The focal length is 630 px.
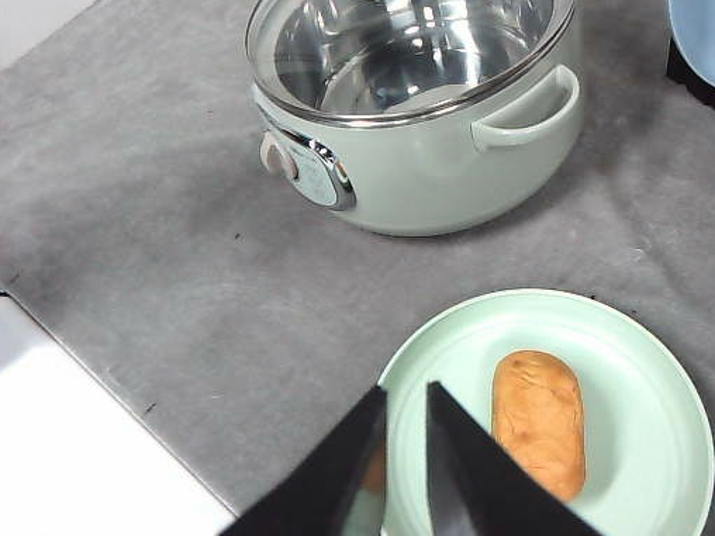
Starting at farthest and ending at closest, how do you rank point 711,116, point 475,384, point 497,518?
point 711,116
point 475,384
point 497,518

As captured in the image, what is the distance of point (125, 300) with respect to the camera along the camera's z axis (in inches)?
21.62

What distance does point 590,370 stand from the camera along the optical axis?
0.395 metres

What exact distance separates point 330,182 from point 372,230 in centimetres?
6.0

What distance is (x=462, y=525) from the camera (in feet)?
0.272

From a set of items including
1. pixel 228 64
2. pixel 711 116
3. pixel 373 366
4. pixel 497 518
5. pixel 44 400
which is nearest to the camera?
pixel 497 518

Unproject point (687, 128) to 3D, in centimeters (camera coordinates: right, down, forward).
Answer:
(26.0, -11.0, 48.4)

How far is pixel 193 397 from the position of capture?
47.8 cm

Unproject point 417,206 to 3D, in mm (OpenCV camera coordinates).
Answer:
(41, -43, 435)

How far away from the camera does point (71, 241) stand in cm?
60.8

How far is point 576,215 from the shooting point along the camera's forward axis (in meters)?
0.469

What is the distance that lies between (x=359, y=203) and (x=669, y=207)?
0.741ft

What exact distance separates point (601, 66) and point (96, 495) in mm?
522

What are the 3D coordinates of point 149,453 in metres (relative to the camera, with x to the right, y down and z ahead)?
(-0.144, 0.130, 0.463)

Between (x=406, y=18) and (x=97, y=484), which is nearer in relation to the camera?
(x=97, y=484)

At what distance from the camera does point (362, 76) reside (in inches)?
20.93

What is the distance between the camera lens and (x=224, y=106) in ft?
2.169

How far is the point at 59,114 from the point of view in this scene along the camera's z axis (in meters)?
0.732

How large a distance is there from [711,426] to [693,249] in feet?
0.413

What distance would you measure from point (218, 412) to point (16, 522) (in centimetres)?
15.5

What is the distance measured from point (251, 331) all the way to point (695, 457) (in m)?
0.313

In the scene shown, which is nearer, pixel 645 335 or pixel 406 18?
pixel 645 335

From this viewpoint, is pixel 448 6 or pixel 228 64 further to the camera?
pixel 228 64
